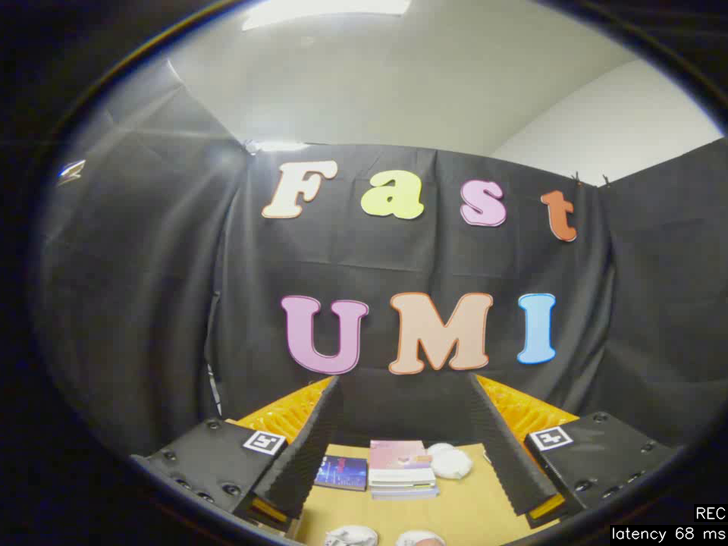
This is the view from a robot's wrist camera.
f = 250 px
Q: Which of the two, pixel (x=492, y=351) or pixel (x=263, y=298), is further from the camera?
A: The farther one is pixel (x=263, y=298).
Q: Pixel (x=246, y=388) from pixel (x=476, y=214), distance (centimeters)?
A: Close to 121.0cm.
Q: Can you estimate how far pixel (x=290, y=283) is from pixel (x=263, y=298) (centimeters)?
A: I'd say 12.6cm.
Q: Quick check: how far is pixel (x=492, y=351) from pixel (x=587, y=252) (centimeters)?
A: It's about 69.9cm.
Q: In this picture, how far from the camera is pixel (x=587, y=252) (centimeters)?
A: Looks like 78.0cm.
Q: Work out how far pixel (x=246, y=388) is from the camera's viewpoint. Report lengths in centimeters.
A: Depth: 80.6cm.
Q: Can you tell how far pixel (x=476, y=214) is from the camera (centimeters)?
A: Pixel (x=476, y=214) sits about 88.6cm away.
